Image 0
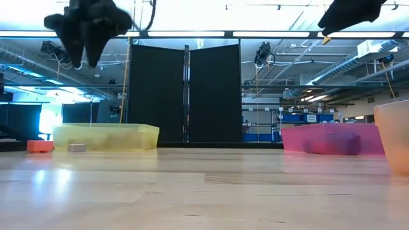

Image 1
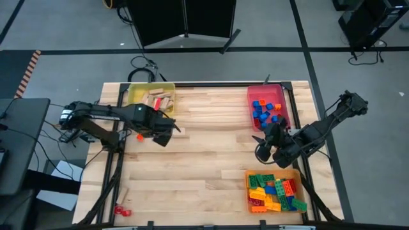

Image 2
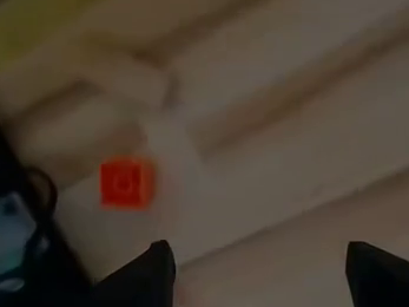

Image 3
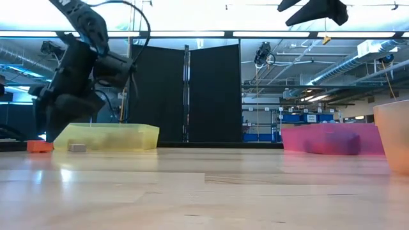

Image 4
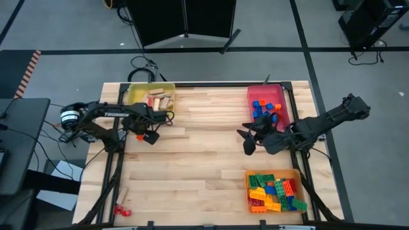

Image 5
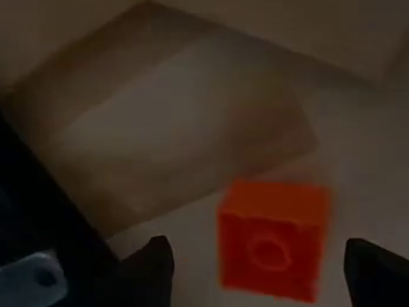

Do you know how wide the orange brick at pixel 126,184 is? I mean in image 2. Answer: 3.9 centimetres.
